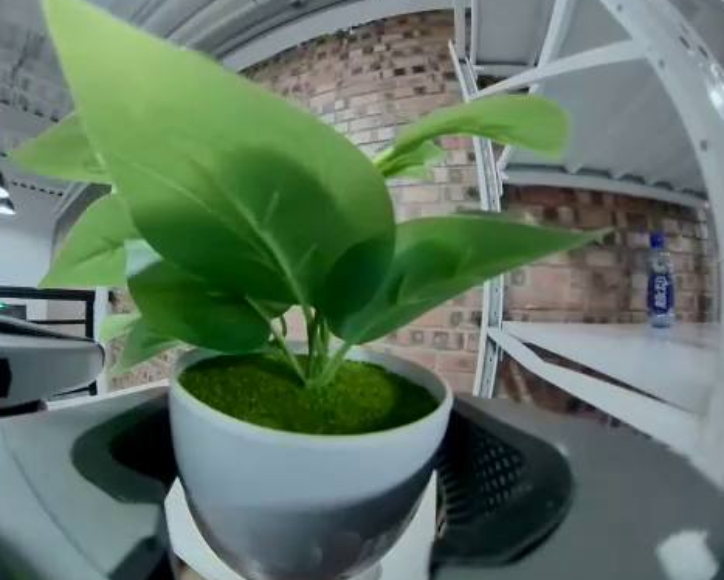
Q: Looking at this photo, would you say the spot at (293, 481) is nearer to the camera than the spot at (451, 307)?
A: Yes
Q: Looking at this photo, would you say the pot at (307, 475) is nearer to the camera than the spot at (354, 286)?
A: Yes
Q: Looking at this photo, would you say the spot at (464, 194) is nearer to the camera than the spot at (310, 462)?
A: No
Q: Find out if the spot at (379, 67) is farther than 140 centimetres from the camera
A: No
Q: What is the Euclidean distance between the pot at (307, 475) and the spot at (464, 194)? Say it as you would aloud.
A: Seventy-six centimetres
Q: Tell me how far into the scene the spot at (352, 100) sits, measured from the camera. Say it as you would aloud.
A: Seventy-five centimetres
